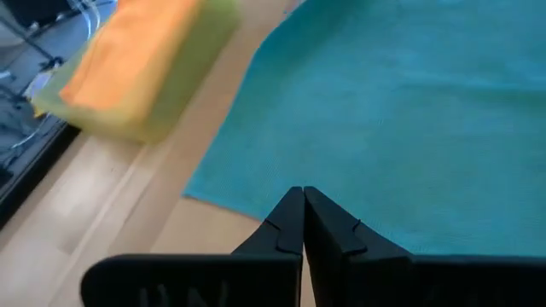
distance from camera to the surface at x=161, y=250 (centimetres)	23.2
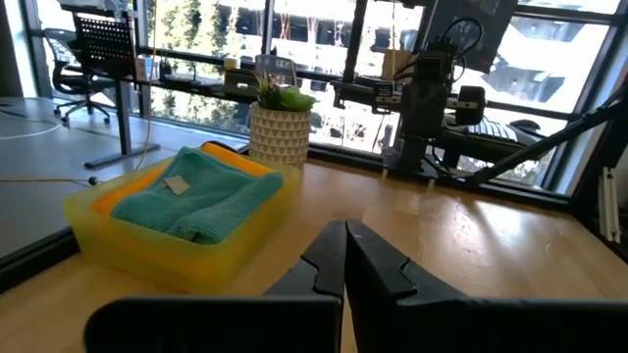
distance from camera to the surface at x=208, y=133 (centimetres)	347.7
